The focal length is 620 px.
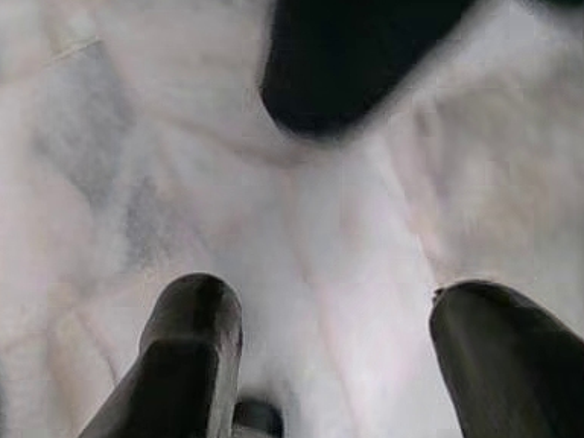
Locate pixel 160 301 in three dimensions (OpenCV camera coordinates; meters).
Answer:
(-0.020, 0.013, 0.093)

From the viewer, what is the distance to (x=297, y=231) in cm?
61.4

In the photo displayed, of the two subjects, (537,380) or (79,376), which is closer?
(537,380)

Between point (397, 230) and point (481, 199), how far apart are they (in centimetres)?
8.6

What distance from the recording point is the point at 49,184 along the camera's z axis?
0.620 m

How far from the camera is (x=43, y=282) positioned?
601 millimetres

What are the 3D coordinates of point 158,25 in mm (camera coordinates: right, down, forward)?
(-142, -206, 657)

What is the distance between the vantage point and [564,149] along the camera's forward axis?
623mm

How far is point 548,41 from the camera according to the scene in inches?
25.20

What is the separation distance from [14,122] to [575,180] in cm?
57.1

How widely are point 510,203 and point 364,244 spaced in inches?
5.78

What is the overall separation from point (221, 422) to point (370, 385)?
0.544m

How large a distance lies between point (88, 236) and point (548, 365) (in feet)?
1.928

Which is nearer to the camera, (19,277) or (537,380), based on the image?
(537,380)

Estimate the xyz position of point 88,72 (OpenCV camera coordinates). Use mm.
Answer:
(-215, -156, 645)

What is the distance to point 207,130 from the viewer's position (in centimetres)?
63.5

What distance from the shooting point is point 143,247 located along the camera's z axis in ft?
2.003

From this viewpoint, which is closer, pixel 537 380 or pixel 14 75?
pixel 537 380

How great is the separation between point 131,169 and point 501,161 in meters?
0.370

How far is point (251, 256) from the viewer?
2.001 ft

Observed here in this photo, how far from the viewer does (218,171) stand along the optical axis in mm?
626
